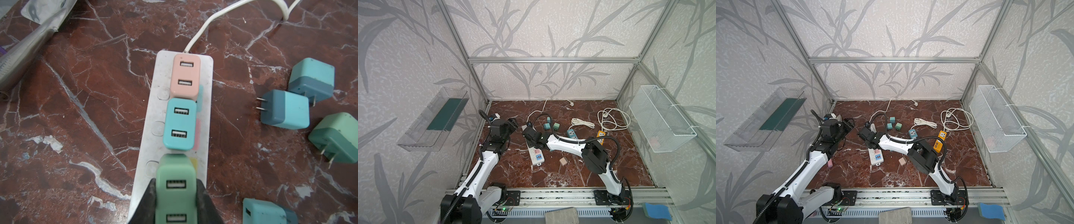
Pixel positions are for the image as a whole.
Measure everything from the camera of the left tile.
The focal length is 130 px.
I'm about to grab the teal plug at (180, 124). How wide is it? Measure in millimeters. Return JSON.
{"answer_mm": 25}
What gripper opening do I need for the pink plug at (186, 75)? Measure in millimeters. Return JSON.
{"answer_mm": 25}
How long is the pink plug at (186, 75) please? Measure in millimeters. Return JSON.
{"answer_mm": 41}
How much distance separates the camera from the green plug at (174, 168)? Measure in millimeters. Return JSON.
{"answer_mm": 79}
